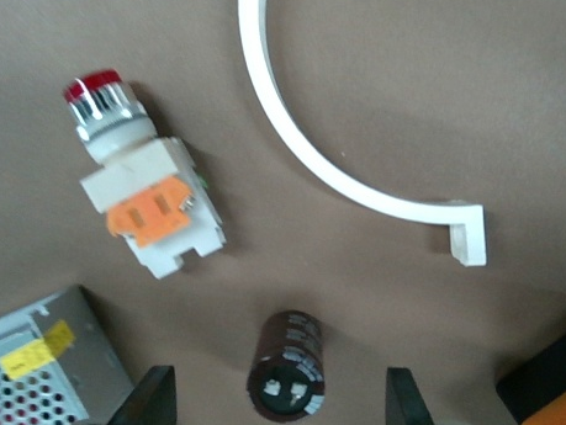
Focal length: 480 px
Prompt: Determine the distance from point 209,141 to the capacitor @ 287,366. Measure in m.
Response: 0.101 m.

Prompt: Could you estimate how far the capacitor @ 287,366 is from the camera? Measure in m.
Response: 0.177 m.

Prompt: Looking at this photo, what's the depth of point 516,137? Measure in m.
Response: 0.202 m.

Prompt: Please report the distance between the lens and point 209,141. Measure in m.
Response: 0.211 m.

